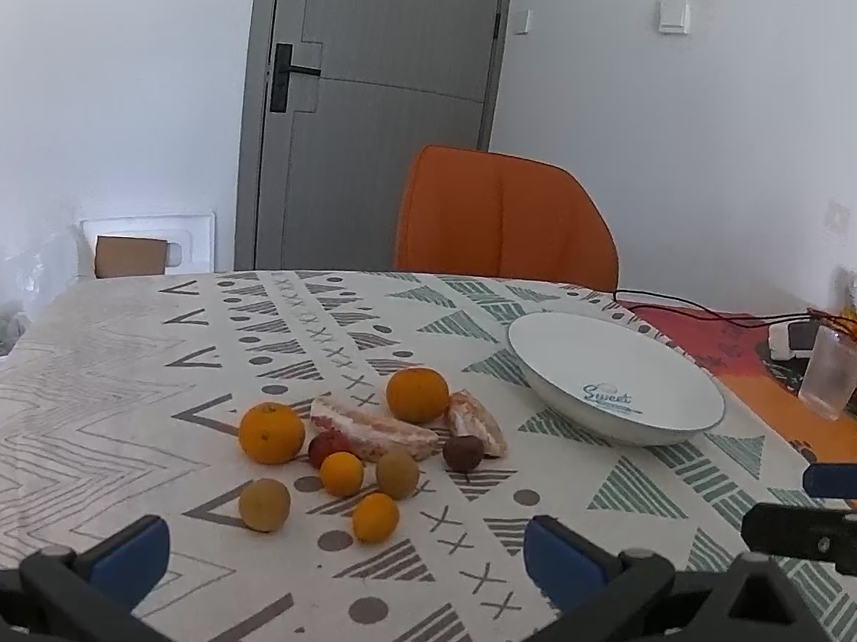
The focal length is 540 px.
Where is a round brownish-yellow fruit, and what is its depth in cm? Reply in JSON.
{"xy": [265, 502], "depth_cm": 26.1}
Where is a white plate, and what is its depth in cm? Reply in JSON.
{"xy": [610, 377], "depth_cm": 45.6}
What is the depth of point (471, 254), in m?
0.90
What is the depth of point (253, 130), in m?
1.54
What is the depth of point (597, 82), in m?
1.19
